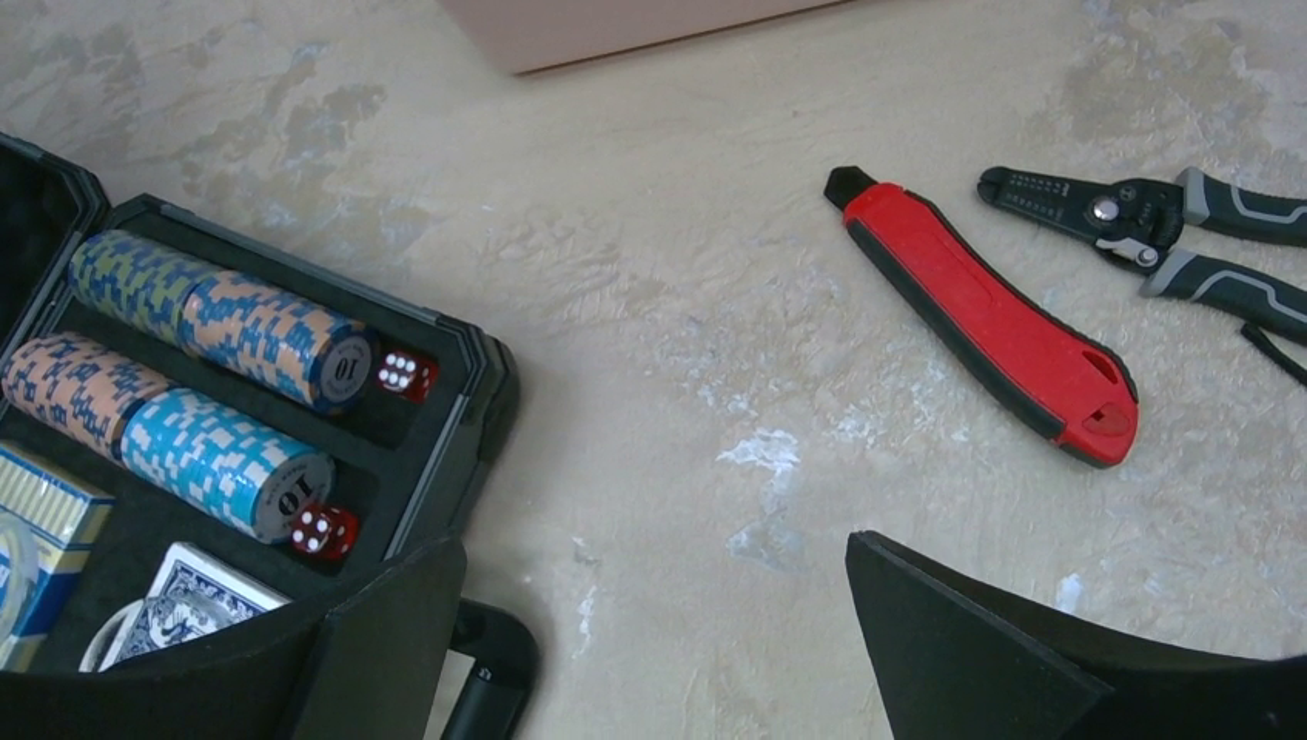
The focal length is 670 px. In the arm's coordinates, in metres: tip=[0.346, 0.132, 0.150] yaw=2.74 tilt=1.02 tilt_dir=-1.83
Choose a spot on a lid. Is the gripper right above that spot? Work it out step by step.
Lid: pixel (51, 193)
Where the gripper would land: (729, 554)
Gap right in the image ≈ -0.296 m
Gap up in the image ≈ 0.159 m
Image right, in the arm's axes = (cos(yaw), sin(yaw)) = (cos(2.74), sin(2.74)) = (-0.920, 0.391)
Image up, in the arm's axes = (-sin(yaw), cos(yaw)) = (-0.391, -0.920)
Move = gap right × image right + gap up × image up = -0.296 × (-0.920, 0.391) + 0.159 × (-0.391, -0.920) = (0.210, -0.262) m
Target = tip + move = (0.346, 0.132) + (0.210, -0.262) = (0.556, -0.130) m
Length of the move = √(0.210² + (-0.262)²) = 0.336 m
Lined up (within 0.02 m)? 0.336 ≥ 0.02, so no
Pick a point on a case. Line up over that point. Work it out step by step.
Case: pixel (415, 450)
Where the gripper would land: (729, 554)
Gap right in the image ≈ -0.111 m
Gap up in the image ≈ 0.038 m
Image right, in the arm's axes = (cos(yaw), sin(yaw)) = (cos(2.74), sin(2.74)) = (-0.920, 0.391)
Image up, in the arm's axes = (-sin(yaw), cos(yaw)) = (-0.391, -0.920)
Move = gap right × image right + gap up × image up = -0.111 × (-0.920, 0.391) + 0.038 × (-0.391, -0.920) = (0.087, -0.078) m
Target = tip + move = (0.346, 0.132) + (0.087, -0.078) = (0.433, 0.054) m
Length of the move = √(0.087² + (-0.078)²) = 0.117 m
Lined up before moving (within 0.02 m)? 0.117 ≥ 0.02, so no
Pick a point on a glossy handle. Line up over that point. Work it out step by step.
Glossy handle: pixel (1246, 215)
Where the gripper would land: (729, 554)
Gap right in the image ≈ 0.209 m
Gap up in the image ≈ 0.125 m
Image right, in the arm's axes = (cos(yaw), sin(yaw)) = (cos(2.74), sin(2.74)) = (-0.920, 0.391)
Image up, in the arm's axes = (-sin(yaw), cos(yaw)) = (-0.391, -0.920)
Move = gap right × image right + gap up × image up = 0.209 × (-0.920, 0.391) + 0.125 × (-0.391, -0.920) = (-0.241, -0.033) m
Target = tip + move = (0.346, 0.132) + (-0.241, -0.033) = (0.105, 0.099) m
Length of the move = √((-0.241)² + (-0.033)²) = 0.243 m
Lined up before moving (within 0.02 m)? 0.243 ≥ 0.02, so no
